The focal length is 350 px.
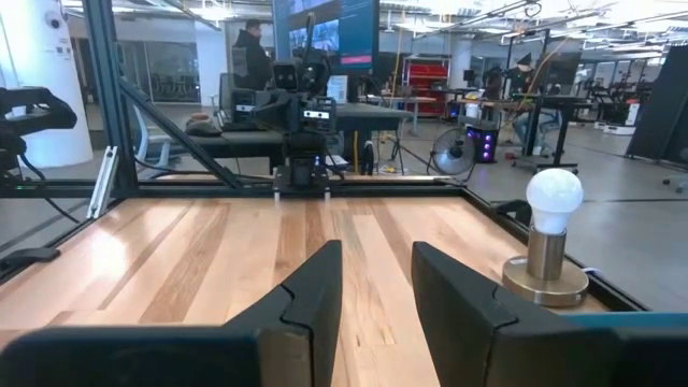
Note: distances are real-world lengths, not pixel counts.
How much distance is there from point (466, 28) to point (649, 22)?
241.6 cm

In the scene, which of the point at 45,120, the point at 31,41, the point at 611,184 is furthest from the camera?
the point at 611,184

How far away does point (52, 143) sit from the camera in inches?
119.08

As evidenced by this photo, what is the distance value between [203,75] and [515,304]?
16.113ft

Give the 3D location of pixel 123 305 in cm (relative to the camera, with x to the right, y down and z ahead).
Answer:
(-24.3, 12.1, 37.9)

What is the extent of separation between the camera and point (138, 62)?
13.579 ft

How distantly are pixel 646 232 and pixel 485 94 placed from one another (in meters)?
2.679

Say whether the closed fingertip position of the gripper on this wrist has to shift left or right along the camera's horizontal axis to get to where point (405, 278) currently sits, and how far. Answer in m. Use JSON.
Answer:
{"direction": "right", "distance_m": 0.070}

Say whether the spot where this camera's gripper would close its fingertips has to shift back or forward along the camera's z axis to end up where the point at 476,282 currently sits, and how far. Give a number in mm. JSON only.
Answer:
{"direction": "back", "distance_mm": 33}

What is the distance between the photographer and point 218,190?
725mm

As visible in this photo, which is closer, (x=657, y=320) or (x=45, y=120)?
(x=657, y=320)

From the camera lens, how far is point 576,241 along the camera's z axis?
2.620 m

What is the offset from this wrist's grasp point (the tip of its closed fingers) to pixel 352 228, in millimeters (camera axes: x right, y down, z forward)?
(2, 39, 493)

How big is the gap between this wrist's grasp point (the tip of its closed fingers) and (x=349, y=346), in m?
0.260

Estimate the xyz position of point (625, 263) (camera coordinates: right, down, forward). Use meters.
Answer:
(1.874, 0.459, 2.302)

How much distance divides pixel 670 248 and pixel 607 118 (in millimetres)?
3503

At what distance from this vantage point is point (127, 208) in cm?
64.7

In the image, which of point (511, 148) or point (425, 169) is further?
point (511, 148)

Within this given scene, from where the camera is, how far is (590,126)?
5.441 m

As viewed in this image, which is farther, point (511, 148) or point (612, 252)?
point (511, 148)

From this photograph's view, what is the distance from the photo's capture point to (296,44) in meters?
1.264

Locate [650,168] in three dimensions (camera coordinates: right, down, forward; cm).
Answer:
(407.1, -35.8, 458.2)

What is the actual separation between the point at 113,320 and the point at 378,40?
86.4cm

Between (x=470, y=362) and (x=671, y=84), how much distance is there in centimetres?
606.5

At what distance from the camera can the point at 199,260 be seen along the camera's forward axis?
47.7 cm

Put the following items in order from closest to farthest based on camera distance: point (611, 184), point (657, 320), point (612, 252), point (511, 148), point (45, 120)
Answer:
point (657, 320), point (45, 120), point (612, 252), point (611, 184), point (511, 148)

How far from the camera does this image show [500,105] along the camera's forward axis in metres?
4.443
